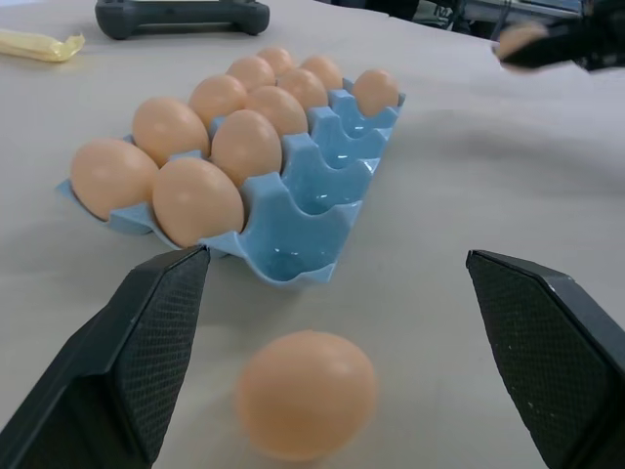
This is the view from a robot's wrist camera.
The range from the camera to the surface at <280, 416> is 12 centimeters.
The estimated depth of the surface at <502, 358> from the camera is 8 centimeters.
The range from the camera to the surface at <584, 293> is 7 centimeters.
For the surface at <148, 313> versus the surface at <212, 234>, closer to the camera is the surface at <148, 313>.
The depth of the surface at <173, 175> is 17 centimeters.
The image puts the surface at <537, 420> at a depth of 7 centimeters.
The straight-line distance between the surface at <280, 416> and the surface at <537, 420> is 7 centimeters.
